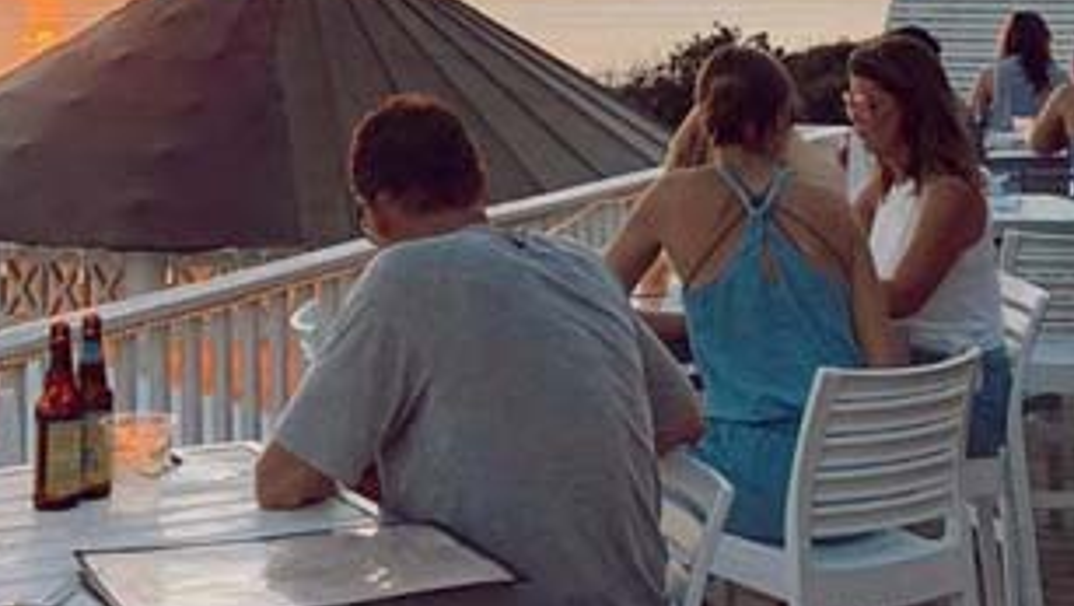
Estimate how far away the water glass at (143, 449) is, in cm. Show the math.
Edge pixels: (143, 412), (143, 478)
Physical size: about 10.5 cm
Apparent size = 478 - 412 = 66 px
Focal length: about 1840 px
Distance = focal length * physical size / apparent size = 1840 * 10.5 / 66 = 292.7 cm
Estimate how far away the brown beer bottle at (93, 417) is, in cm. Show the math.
Edge pixels: (92, 312), (100, 499)
Physical size: about 29.3 cm
Apparent size = sqrt((100 - 92)^2 + (499 - 312)^2) = 187 px
Distance = focal length * physical size / apparent size = 1840 * 29.3 / 187 = 288.3 cm
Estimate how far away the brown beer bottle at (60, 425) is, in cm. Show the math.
Edge pixels: (58, 319), (57, 511)
Physical size: about 29.6 cm
Apparent size = sqrt((58 - 57)^2 + (511 - 319)^2) = 192 px
Distance = focal length * physical size / apparent size = 1840 * 29.6 / 192 = 283.7 cm
